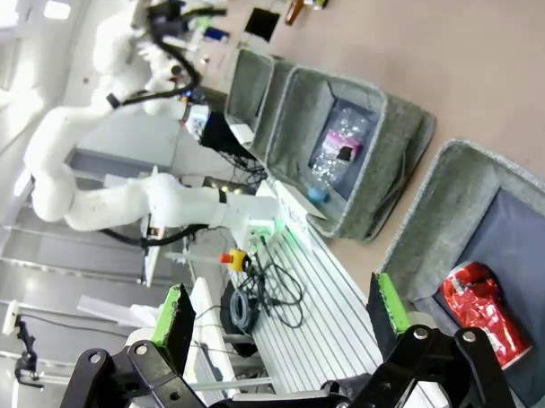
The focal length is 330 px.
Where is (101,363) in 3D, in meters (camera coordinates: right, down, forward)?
(-0.053, 0.049, 0.083)

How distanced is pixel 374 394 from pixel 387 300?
1.96 inches

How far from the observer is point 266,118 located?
0.720 m

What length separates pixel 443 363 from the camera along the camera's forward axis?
8.7 centimetres

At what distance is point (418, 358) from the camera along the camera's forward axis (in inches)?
3.27

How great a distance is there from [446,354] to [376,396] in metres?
0.034

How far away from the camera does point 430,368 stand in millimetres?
89

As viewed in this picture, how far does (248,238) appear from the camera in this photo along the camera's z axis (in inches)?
36.92

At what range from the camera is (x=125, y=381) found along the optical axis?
85 mm

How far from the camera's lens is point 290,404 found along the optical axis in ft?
0.254

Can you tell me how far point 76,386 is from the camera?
2.84 inches

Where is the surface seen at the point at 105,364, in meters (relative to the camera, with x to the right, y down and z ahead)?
(-0.052, 0.050, 0.084)

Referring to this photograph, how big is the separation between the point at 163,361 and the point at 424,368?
0.269 feet

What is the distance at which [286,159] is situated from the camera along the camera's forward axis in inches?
27.35

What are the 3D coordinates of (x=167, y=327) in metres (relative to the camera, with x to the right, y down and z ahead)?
(-0.038, 0.044, 0.108)

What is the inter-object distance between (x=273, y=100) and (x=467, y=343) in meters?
0.684
